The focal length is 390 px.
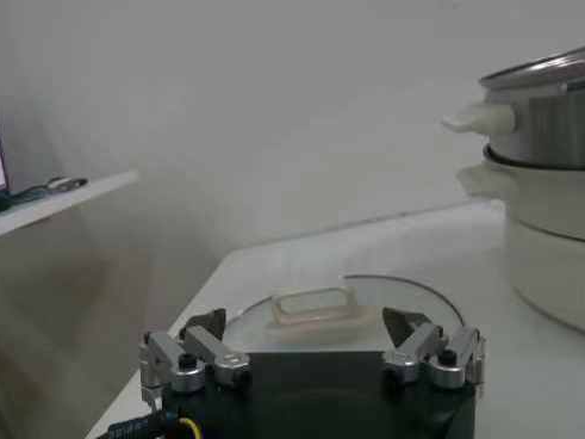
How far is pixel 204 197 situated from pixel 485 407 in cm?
61.8

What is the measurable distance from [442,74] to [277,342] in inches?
20.19

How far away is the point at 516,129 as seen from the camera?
322 millimetres

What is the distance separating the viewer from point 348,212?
0.748 metres

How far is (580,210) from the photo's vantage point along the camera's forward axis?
0.292 metres

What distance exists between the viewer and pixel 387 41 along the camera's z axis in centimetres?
65.3

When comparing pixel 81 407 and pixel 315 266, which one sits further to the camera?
pixel 81 407

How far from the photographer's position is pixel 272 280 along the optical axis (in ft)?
1.976

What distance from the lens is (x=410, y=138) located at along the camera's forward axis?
2.273 feet

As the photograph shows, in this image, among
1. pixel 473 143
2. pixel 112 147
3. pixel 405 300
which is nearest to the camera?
pixel 405 300

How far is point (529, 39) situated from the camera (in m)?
0.619

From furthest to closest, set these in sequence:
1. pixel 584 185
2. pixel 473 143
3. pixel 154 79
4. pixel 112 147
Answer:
1. pixel 112 147
2. pixel 154 79
3. pixel 473 143
4. pixel 584 185

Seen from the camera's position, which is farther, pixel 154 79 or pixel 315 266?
pixel 154 79

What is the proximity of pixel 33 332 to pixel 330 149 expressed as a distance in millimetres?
864

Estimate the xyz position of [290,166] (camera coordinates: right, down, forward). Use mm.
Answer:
(-5, -100, 740)

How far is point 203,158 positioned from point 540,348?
0.621 m

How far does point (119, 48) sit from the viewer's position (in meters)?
0.725

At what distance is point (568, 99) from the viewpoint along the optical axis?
10.64 inches

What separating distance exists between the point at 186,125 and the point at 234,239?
9.47 inches

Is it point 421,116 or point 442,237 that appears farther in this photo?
point 421,116

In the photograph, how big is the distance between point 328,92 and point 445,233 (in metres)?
0.310

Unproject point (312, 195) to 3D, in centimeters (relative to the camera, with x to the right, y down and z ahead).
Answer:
(3.8, -4.6, 74.8)

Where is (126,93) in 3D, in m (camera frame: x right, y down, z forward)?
(-0.320, -0.242, 0.748)
